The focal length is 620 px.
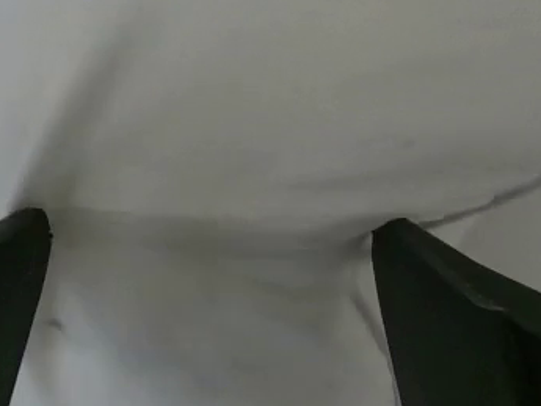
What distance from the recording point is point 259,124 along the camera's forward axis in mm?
148

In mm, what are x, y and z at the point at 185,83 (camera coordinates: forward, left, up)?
(150, 21, 30)

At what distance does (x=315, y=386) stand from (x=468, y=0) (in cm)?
10.8

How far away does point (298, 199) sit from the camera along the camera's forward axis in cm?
15.0

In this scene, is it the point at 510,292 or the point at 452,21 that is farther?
the point at 452,21

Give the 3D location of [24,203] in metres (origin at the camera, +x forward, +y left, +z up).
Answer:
(0.175, 0.072, 0.000)

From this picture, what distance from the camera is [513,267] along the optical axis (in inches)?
6.15

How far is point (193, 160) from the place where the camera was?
154 millimetres

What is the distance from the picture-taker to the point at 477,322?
9.1 cm

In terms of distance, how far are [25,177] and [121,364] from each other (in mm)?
62

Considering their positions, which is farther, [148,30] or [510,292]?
[148,30]

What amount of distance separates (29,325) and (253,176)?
0.203ft

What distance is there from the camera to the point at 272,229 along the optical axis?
0.155 meters

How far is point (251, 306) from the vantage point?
0.558 feet

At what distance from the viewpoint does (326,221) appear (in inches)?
5.98

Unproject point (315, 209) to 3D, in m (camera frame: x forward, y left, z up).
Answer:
(0.150, -0.011, -0.001)

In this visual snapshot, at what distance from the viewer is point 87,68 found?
156 millimetres

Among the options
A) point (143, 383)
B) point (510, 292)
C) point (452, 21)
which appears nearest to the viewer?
point (510, 292)

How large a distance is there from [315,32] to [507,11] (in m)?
0.042

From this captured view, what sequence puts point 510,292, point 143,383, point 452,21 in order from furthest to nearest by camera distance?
1. point 143,383
2. point 452,21
3. point 510,292

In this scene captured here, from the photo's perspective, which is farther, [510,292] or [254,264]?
[254,264]

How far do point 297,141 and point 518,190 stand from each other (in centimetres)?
5.3

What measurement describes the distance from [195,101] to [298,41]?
0.097 ft
